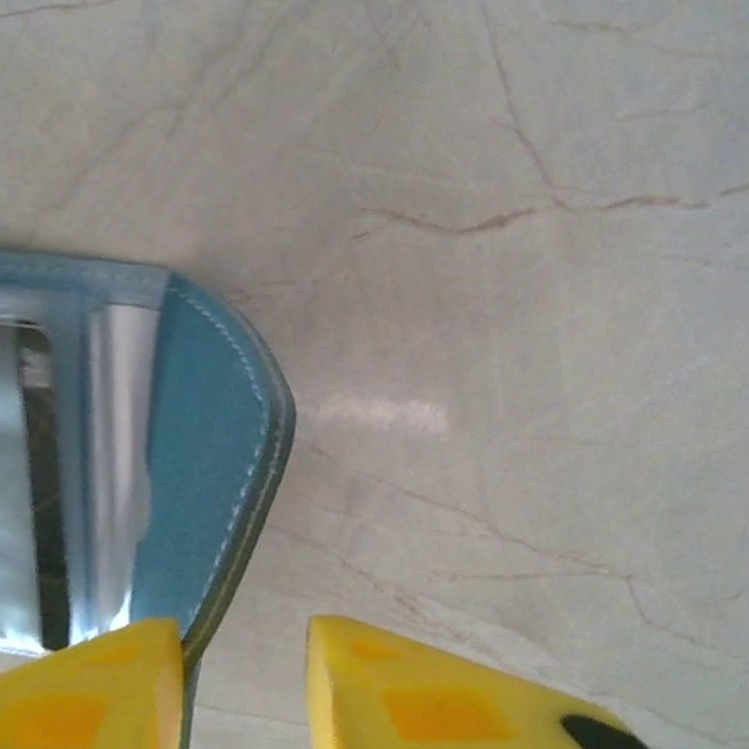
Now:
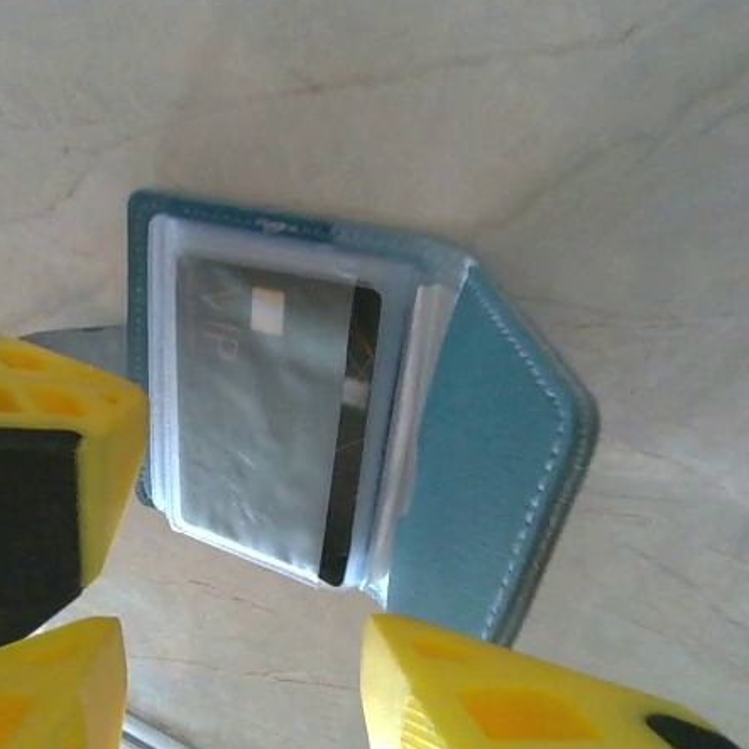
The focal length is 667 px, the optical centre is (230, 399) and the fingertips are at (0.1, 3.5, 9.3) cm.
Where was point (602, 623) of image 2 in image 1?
[258, 599]
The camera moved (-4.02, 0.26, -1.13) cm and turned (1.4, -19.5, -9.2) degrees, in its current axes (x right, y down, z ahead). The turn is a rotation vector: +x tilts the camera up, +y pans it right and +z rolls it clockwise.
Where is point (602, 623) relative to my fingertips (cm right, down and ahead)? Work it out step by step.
Match in image 1: (258, 599)
Lens distortion: small
With the camera's turn undone = (258, 599) rotated by (-1.4, 19.5, 9.2) degrees = (461, 652)
Disparity in x = 461 − 602 = -141 px
Pixels from centre = 461 − 230 = 231 px
Depth = (focal length × move right − pixels from centre × move ahead) ÷ disparity = (667 × (-4.02) − 231 × (-1.13)) ÷ (-141) = (-2681.34 − (-261.03)) ÷ (-141) = -2420.31 ÷ (-141) = 17.2 cm
Right of the camera = (x − centre x) × depth ÷ focal length = (602 − 230) × 17.2 ÷ 667 = 9.6 cm
Down from the camera = (y − centre y) × depth ÷ focal length = (623 − 399) × 17.2 ÷ 667 = 5.8 cm
From the fingertips = (right, down, depth) − fingertips = (9.6, 5.8, 17.2) − (0.1, 3.5, 9.3) = (9.5, 2.3, 7.9) cm
Between the fingers? no
